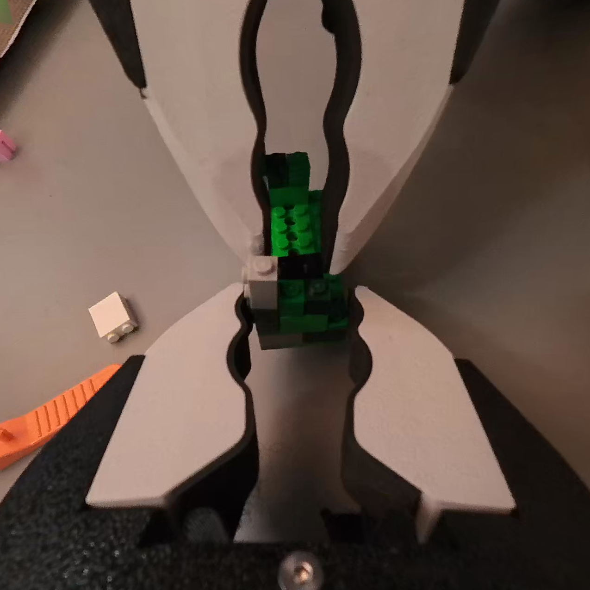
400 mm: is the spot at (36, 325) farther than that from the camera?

No.

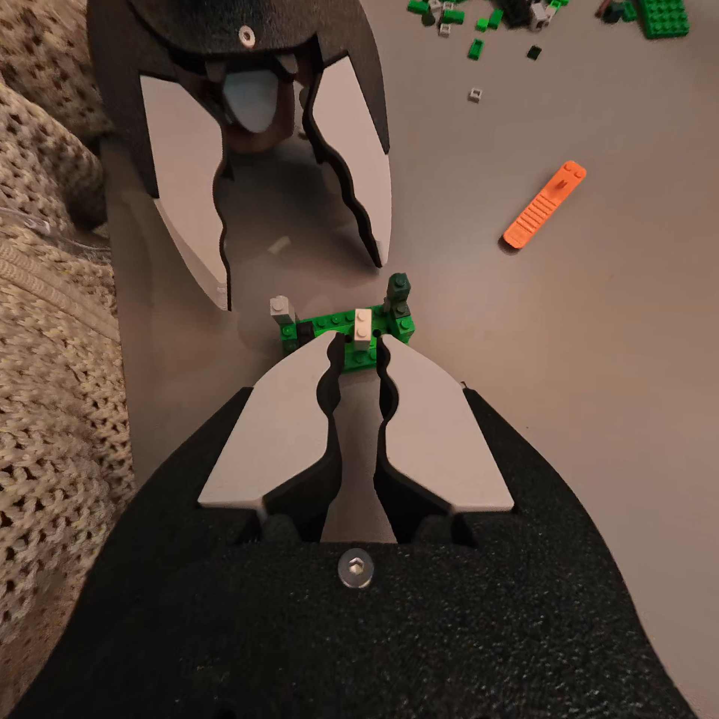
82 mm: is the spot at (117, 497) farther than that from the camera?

Yes.

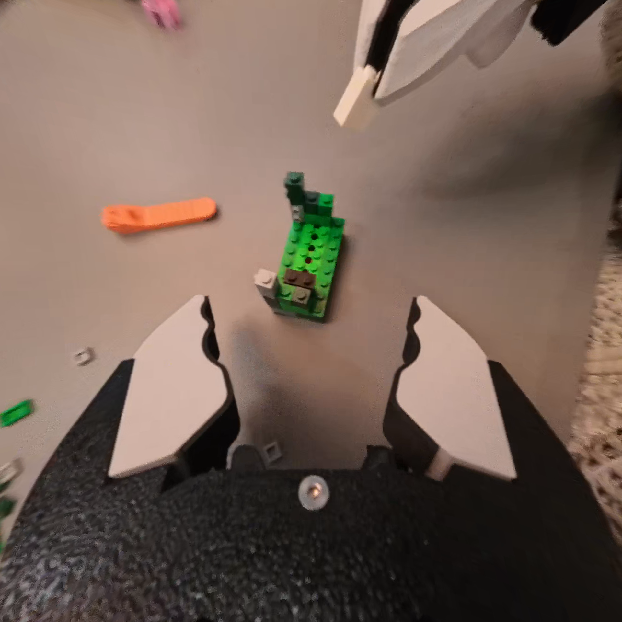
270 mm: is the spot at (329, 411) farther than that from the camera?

No.

